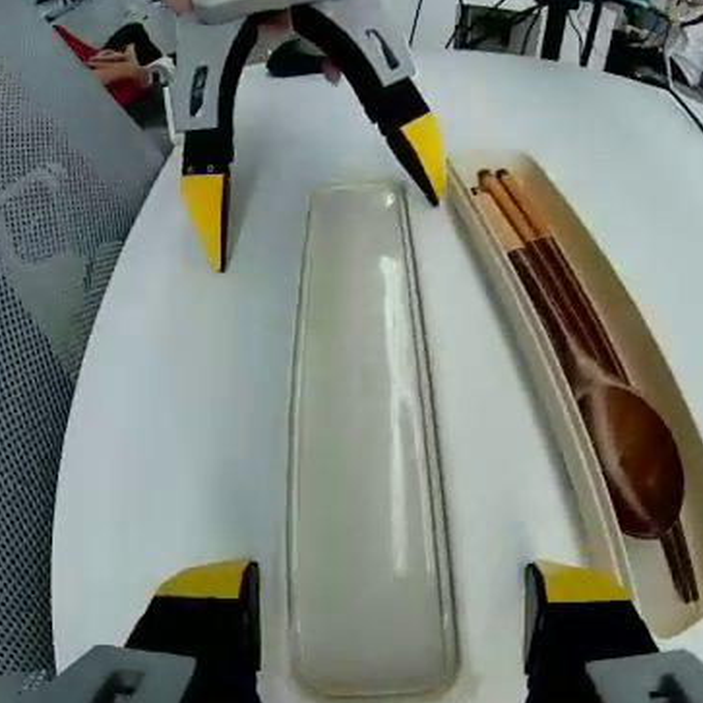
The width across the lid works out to 0.052 m.
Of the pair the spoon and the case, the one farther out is the case.
